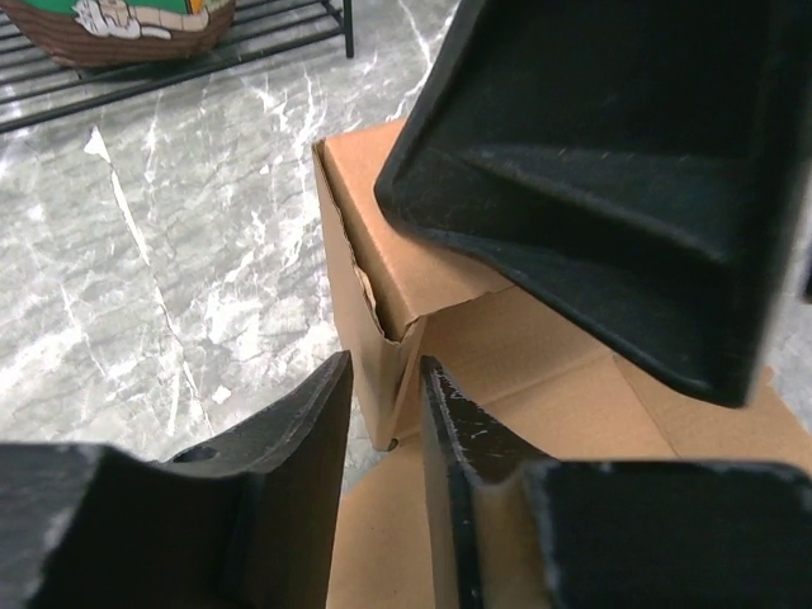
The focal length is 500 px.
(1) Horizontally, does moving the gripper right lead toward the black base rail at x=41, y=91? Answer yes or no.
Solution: no
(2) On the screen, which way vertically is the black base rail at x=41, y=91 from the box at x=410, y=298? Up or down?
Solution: up
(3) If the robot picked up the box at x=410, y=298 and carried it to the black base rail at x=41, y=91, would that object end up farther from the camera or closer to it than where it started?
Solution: farther
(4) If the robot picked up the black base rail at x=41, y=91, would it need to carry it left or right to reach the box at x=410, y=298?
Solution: right
